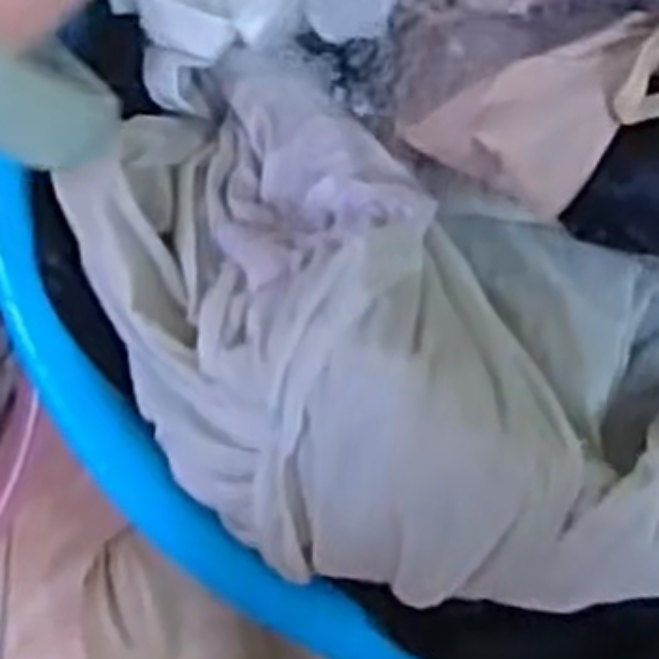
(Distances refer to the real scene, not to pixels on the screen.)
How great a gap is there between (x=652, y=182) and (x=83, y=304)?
0.773ft

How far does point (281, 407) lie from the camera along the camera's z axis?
52.1 cm

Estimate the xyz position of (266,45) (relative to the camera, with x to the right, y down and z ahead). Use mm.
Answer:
(-27, -123, 601)

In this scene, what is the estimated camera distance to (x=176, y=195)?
1.893 ft

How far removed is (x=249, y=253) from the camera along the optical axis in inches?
22.16

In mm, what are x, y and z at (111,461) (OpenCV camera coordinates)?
(-92, 56, 593)

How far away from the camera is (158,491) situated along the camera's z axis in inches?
23.40

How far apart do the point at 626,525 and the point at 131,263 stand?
0.21 metres

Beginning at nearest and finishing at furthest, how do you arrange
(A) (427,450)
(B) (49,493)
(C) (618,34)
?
(A) (427,450), (C) (618,34), (B) (49,493)

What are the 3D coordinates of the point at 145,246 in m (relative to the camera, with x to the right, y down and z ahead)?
(-0.074, -0.033, 0.558)

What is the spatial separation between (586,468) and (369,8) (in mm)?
216

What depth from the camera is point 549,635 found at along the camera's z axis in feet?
1.83

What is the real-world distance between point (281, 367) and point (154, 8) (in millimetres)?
177

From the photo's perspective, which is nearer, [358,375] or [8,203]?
[358,375]

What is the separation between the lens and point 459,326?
1.728ft

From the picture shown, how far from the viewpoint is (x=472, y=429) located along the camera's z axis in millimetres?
498

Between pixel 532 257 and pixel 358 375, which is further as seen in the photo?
pixel 532 257

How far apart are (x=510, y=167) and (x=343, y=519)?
0.505 feet

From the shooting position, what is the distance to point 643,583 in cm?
51.2

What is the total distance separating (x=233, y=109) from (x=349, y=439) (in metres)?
0.17

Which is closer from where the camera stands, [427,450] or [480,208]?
[427,450]

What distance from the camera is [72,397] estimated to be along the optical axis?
1.940 feet

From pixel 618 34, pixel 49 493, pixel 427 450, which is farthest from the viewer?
pixel 49 493
